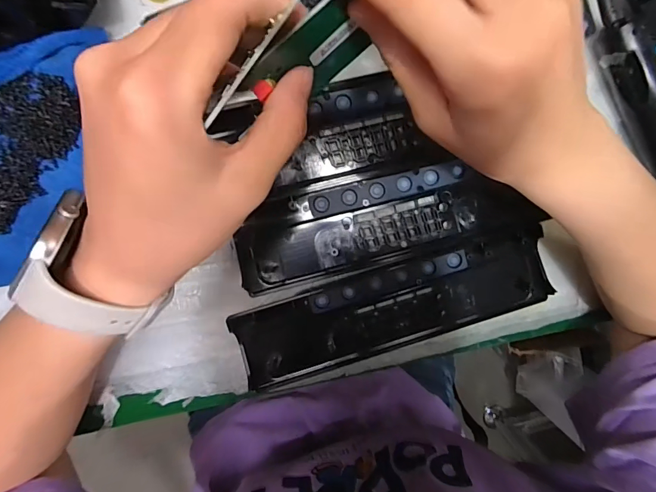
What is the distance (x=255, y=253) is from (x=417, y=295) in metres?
0.132

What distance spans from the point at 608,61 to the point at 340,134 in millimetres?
212

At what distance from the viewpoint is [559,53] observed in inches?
5.29

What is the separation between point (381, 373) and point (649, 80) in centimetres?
36.1

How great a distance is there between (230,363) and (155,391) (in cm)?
6.2

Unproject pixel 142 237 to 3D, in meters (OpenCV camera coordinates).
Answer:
(-0.068, -0.003, 0.156)

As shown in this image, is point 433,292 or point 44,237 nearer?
point 44,237

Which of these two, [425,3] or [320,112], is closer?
[425,3]

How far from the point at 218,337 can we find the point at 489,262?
0.220 m

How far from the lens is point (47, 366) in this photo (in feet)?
0.660

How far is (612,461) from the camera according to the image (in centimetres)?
23.9

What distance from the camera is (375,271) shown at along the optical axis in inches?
12.35

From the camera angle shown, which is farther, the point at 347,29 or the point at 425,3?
the point at 347,29

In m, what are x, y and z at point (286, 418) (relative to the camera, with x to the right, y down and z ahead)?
(-0.041, 0.176, 0.417)

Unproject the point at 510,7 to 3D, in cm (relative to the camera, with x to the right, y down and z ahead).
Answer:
(5.9, -7.7, 12.5)

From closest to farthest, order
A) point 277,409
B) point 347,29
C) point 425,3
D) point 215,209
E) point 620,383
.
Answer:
point 425,3 < point 215,209 < point 347,29 < point 620,383 < point 277,409

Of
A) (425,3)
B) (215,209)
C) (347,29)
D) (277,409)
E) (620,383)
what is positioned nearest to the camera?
(425,3)

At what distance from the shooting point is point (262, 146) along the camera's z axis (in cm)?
16.3

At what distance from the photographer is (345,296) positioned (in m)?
0.314

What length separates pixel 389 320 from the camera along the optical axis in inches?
12.62

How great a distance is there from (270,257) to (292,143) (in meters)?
0.152

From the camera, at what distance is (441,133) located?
170 millimetres

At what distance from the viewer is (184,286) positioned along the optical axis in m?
0.312
